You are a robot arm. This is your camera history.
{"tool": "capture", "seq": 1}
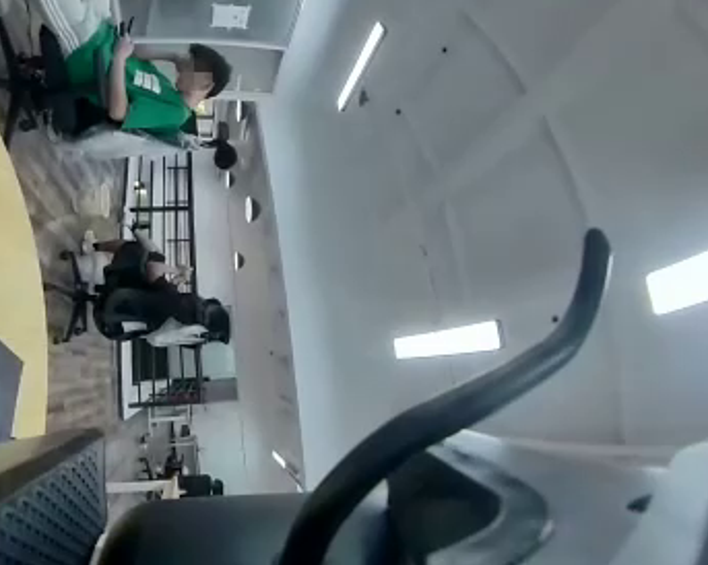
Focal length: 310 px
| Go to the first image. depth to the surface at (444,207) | 4.03 meters. |
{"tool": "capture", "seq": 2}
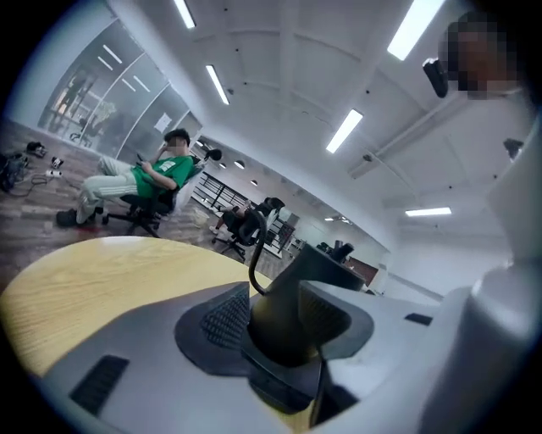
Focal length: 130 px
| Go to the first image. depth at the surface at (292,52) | 4.43 meters. |
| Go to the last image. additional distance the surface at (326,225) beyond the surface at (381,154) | 3.52 meters. |
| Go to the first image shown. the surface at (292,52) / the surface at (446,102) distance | 2.70 meters. |
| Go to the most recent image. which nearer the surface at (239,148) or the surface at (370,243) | The surface at (239,148). |
